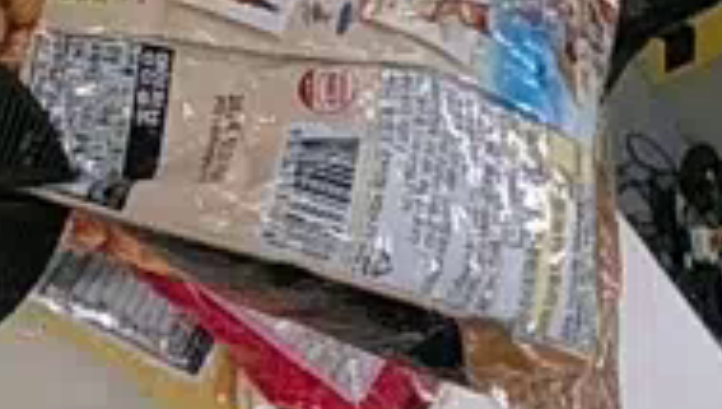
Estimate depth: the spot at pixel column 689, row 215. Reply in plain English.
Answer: The distance from the camera to the spot at pixel column 689, row 215 is 2.07 m.
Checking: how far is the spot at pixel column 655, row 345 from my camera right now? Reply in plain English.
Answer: The camera sees the spot at pixel column 655, row 345 at a depth of 0.58 m.
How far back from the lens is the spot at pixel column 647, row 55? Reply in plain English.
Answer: The z-distance from the camera to the spot at pixel column 647, row 55 is 2.20 m.
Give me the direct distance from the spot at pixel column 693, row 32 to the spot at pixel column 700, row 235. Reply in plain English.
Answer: The 3D distance between the spot at pixel column 693, row 32 and the spot at pixel column 700, row 235 comes to 0.51 m.
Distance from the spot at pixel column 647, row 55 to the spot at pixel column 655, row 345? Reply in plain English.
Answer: The direct distance between the spot at pixel column 655, row 345 and the spot at pixel column 647, row 55 works out to 1.78 m.
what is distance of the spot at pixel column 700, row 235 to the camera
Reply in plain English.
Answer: The distance from the camera to the spot at pixel column 700, row 235 comes out to 2.03 m.
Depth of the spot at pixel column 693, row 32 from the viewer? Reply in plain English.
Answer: From the viewpoint of this photo, the spot at pixel column 693, row 32 is 2.12 m away.
